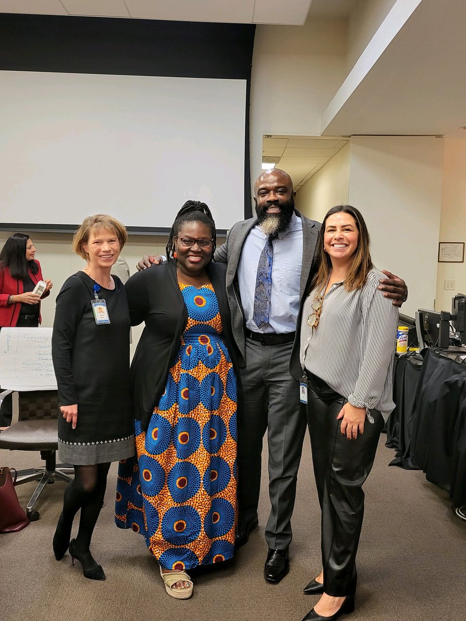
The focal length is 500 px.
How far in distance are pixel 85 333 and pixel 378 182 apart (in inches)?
174

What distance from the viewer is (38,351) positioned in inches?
122

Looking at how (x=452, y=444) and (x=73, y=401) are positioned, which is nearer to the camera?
(x=73, y=401)

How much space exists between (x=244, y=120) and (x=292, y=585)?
4.58 m

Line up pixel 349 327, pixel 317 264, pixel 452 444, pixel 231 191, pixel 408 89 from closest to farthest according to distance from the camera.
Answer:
pixel 349 327
pixel 317 264
pixel 452 444
pixel 408 89
pixel 231 191

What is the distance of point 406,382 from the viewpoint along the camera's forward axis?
3.77 metres

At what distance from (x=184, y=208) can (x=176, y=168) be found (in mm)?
3290

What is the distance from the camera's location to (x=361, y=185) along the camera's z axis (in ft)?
18.2

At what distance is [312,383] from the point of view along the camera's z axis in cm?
194

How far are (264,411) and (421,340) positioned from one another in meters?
2.03

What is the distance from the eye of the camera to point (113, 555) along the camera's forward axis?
241 centimetres

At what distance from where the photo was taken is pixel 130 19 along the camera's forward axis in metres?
5.26

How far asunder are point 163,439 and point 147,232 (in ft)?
11.9

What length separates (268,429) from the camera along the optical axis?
2.33m

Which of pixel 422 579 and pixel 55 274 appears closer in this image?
pixel 422 579

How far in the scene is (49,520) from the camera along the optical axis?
277 cm

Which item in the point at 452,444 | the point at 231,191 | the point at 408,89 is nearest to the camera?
the point at 452,444

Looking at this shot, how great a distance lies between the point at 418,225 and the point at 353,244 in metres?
4.17

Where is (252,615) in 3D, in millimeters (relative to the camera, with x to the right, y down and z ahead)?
(79, 1208, 1979)

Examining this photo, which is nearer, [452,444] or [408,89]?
[452,444]

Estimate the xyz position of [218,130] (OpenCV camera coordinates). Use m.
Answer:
(-0.15, -1.94, 5.38)

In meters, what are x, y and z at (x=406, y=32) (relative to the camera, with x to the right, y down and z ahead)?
(1.11, -1.78, 3.20)

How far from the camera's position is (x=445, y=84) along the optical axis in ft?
13.1
